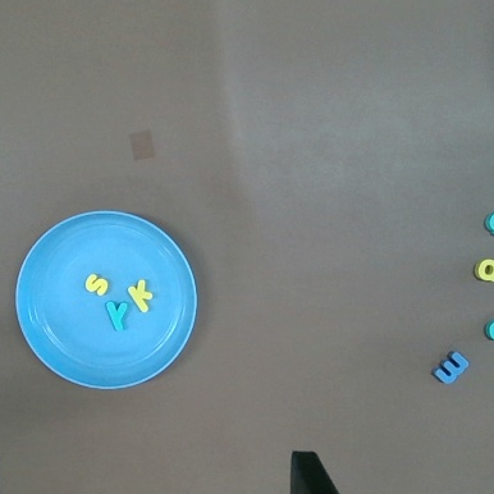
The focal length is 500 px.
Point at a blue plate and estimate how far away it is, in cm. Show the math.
Pixel: (104, 346)
Edge pixels: (15, 300), (196, 300)
Span in the image = 196 - 15 = 181 px
Actual span: about 19.8 cm
Distance = focal length * actual span / span in the image = 500 * 19.8 / 181 = 54.7 cm
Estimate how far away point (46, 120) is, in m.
0.544
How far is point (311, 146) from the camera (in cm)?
55.1
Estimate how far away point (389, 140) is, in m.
0.551
